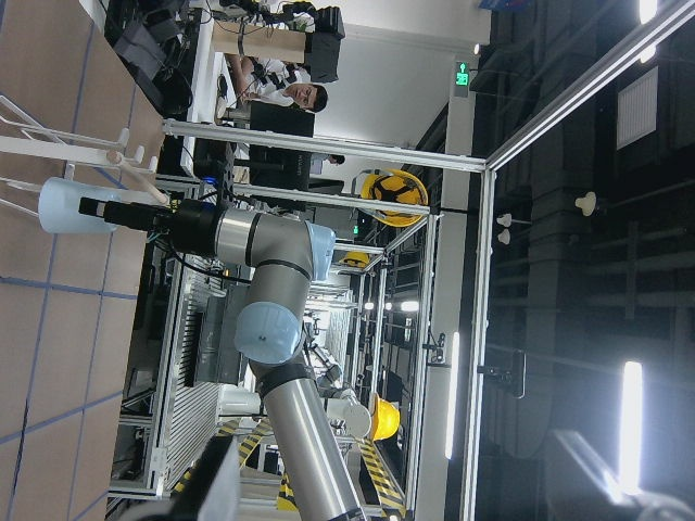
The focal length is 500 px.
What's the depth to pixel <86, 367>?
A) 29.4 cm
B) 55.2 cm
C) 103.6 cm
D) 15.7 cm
C
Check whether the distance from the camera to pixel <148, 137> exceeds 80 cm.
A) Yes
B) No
A
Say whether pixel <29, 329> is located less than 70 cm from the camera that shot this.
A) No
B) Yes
A
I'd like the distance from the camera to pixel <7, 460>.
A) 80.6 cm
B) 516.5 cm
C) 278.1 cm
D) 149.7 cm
A
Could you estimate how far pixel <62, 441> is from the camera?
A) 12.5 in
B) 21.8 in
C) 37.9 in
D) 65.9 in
C
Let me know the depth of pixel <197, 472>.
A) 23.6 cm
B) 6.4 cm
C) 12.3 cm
C
